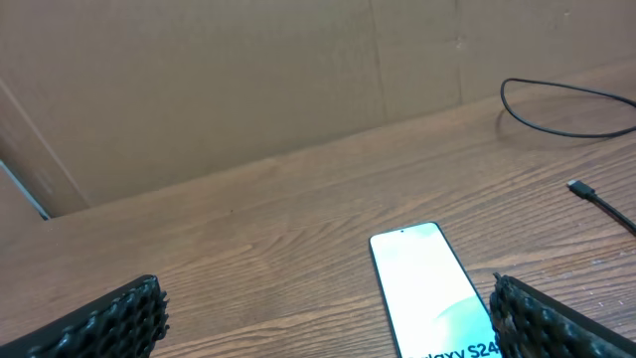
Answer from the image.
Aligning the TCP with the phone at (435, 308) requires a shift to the right.
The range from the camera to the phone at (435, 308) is 259 mm.
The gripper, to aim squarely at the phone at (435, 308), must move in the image down.
